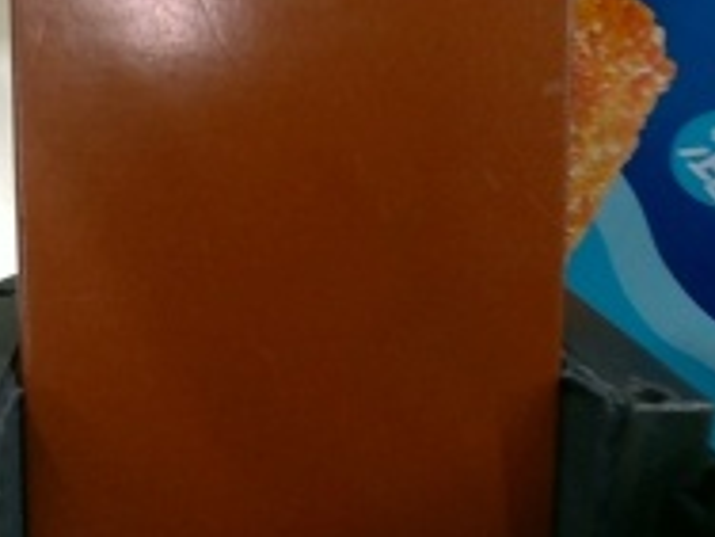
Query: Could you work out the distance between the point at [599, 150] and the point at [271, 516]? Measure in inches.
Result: 4.1
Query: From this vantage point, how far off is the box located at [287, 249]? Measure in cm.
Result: 7.4
